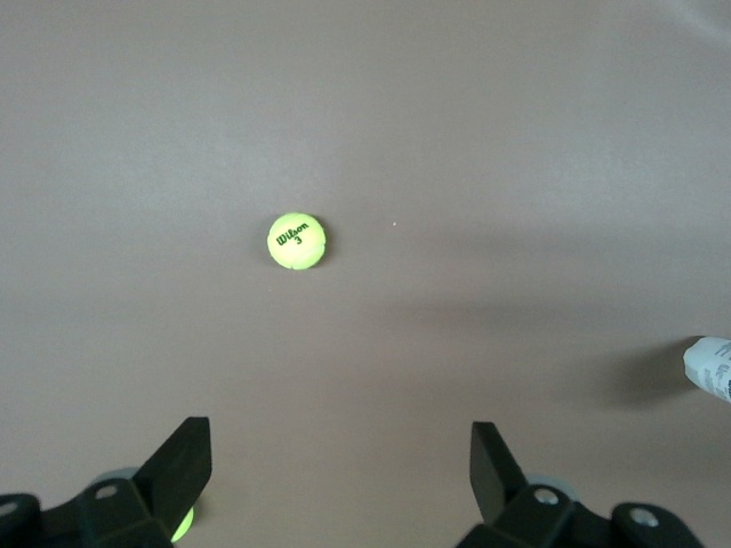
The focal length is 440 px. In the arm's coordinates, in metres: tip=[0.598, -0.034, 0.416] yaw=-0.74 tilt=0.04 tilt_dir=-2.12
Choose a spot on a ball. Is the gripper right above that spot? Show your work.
Ball: pixel (295, 240)
Going straight down, the gripper lands at: (359, 285)
Gap right in the image ≈ -0.071 m
Gap up in the image ≈ 0.065 m
Image right, in the arm's axes = (cos(yaw), sin(yaw)) = (cos(-0.74), sin(-0.74)) = (0.738, -0.674)
Image up, in the arm's axes = (-sin(yaw), cos(yaw)) = (0.674, 0.738)
Move = gap right × image right + gap up × image up = -0.071 × (0.738, -0.674) + 0.065 × (0.674, 0.738) = (-0.009, 0.096) m
Goal = tip + move = (0.598, -0.034) + (-0.009, 0.096) = (0.589, 0.062) m
Length of the move = √((-0.009)² + 0.096²) = 0.096 m
Lined up (within 0.02 m)? 0.096 ≥ 0.02, so no
